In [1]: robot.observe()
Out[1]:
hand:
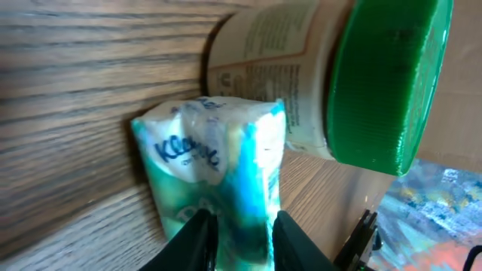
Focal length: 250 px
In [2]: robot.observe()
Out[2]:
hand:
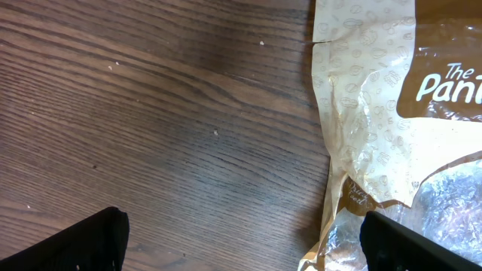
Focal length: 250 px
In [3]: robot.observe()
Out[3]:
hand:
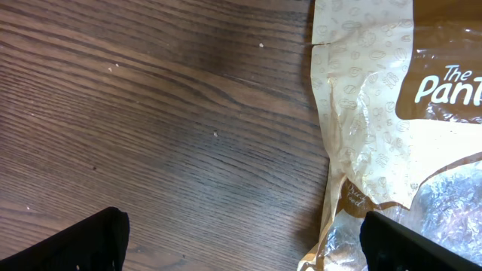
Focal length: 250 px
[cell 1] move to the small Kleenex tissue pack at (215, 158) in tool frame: 0.8 cm to the left, then 3.0 cm up, then 0.1 cm back
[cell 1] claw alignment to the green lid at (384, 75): 4.0 cm to the right, then 5.8 cm up
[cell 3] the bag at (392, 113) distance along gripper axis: 4.0 cm
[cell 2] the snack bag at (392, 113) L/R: right
